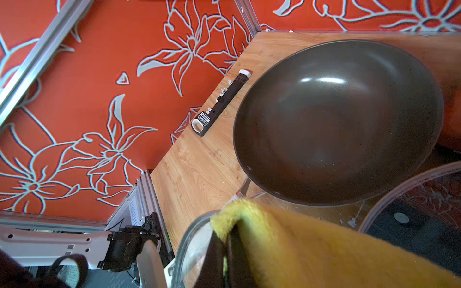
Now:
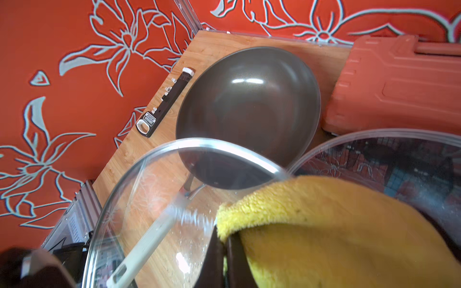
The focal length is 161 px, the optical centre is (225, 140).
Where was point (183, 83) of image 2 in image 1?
[238, 85]
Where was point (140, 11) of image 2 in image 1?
[205, 16]
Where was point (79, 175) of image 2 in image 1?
[141, 164]
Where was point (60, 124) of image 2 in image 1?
[132, 118]
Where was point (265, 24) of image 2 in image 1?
[341, 17]
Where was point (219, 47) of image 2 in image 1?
[280, 47]
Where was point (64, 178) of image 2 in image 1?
[130, 165]
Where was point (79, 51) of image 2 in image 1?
[153, 55]
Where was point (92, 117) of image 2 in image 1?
[156, 113]
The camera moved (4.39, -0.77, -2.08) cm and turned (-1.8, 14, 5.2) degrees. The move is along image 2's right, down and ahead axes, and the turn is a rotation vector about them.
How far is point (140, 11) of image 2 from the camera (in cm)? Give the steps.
In image 1: (205, 16)
Lens distortion: small, but non-square pixels can throw off triangulation
Depth by eye ≈ 54.6 cm
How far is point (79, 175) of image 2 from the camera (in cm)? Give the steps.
In image 1: (141, 164)
Lens distortion: small
Corrected for the turn = (141, 164) rotated by (1.8, -14, -5.2) degrees = (86, 174)
Parallax in x = 86 - 79 = 7 px, too small to triangulate
Depth by eye ≈ 60.2 cm
